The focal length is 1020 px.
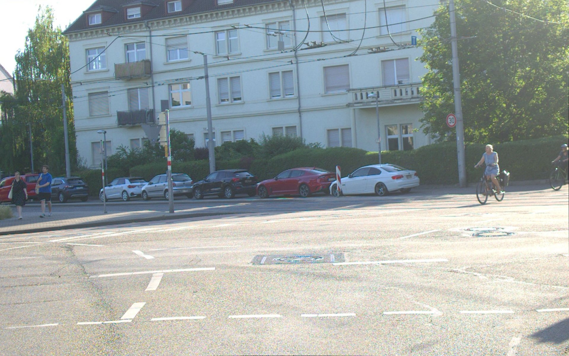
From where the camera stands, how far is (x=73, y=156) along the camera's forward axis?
76.4 metres

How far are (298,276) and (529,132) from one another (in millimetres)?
39527

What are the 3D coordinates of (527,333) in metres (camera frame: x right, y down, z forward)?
(2.03, 1.31, 8.41)

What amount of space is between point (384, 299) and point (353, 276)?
71.3 inches

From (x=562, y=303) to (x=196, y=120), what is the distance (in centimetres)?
6763

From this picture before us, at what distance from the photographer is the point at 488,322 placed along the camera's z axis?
896 cm

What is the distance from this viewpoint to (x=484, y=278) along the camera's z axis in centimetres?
1172

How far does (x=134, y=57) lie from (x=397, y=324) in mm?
72268

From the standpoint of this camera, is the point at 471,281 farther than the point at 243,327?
Yes

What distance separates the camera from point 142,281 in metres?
12.3

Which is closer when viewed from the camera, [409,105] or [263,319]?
[263,319]

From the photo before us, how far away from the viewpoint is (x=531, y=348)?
25.5ft

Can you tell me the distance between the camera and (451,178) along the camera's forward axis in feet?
152

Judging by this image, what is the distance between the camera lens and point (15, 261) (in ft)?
52.0

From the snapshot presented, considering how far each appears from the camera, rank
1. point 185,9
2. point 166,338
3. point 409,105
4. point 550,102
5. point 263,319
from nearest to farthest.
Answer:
1. point 166,338
2. point 263,319
3. point 550,102
4. point 409,105
5. point 185,9

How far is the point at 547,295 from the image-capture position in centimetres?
1045

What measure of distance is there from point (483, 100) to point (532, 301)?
1531 inches

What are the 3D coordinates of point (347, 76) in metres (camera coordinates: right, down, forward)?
(4.47, -6.72, 70.42)

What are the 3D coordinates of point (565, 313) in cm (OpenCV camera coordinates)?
(259, 127, 931)

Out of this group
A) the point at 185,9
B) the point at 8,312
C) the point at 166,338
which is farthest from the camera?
the point at 185,9

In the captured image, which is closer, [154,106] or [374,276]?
[374,276]

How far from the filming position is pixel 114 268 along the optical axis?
14.0m

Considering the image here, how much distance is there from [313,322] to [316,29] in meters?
63.3
